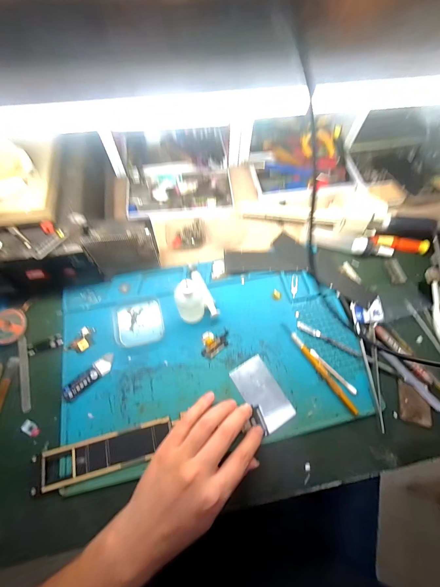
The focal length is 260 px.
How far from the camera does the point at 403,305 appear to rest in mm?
366

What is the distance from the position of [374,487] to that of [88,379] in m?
0.589

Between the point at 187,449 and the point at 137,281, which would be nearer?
the point at 187,449

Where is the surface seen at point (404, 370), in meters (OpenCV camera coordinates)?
(0.237, 0.099, 0.328)

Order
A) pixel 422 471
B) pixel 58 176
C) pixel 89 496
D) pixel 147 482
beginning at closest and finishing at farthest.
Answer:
pixel 147 482 < pixel 89 496 < pixel 58 176 < pixel 422 471

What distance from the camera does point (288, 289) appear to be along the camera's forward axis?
1.211ft

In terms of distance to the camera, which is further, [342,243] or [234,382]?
[342,243]

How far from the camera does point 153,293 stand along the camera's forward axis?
35.8 cm

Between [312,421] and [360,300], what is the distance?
0.577 ft

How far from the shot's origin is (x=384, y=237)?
0.404 meters

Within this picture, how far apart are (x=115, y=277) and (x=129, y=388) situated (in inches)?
6.09

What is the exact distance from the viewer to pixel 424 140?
441 mm

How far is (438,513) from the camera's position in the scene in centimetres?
86.0

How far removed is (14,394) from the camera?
303 mm

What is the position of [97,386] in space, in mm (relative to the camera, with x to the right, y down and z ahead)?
(-149, 113, 311)

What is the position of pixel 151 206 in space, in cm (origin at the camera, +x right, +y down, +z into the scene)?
(-11.8, -14.9, 43.8)

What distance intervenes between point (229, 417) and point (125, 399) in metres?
0.128

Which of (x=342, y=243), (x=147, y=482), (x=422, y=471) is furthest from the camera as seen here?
(x=422, y=471)

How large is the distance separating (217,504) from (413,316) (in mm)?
341

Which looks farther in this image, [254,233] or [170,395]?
[254,233]

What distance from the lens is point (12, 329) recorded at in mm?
327

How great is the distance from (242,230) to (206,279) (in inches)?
4.01

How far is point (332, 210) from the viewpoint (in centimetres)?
40.8
